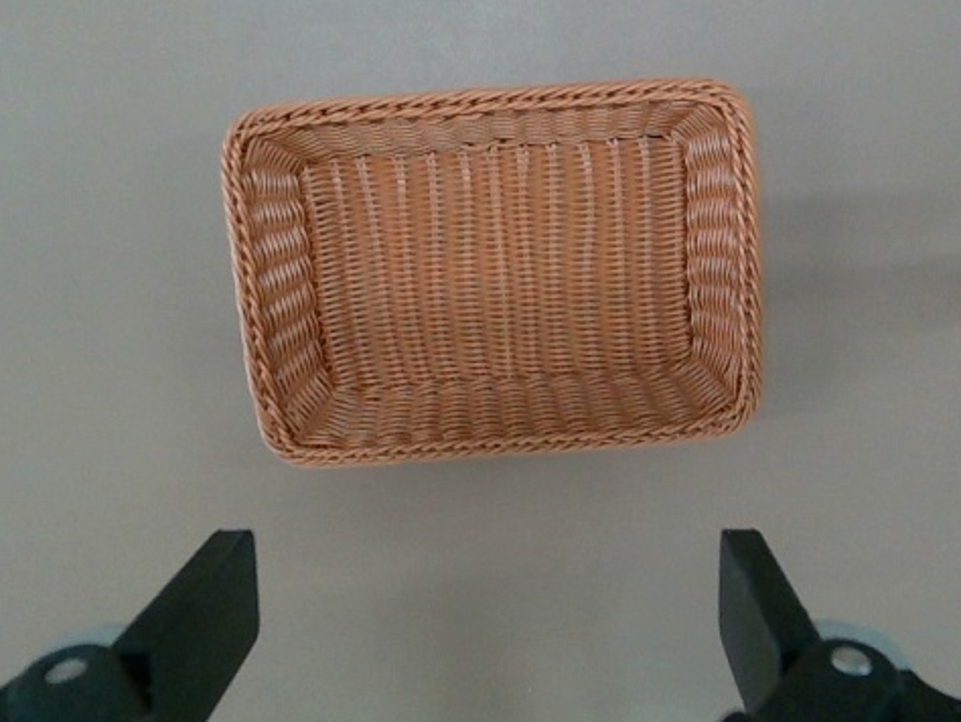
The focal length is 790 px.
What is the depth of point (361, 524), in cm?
60.0
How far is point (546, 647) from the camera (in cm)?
61.6
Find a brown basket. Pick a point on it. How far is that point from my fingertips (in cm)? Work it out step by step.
Where the fingertips would meet: at (490, 547), depth: about 16.4 cm
Brown basket: at (481, 270), depth: about 57.4 cm
Ahead = object depth - fingertip depth = 57.4 - 16.4 = 41.0 cm
Right of the fingertips: about -3.2 cm
Down from the fingertips: about -4.7 cm
Straight-line distance = sqrt(ahead^2 + right^2 + down^2) = sqrt(41.0^2 + (-3.2)^2 + (-4.7)^2) = 41.4 cm
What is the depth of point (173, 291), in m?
0.571
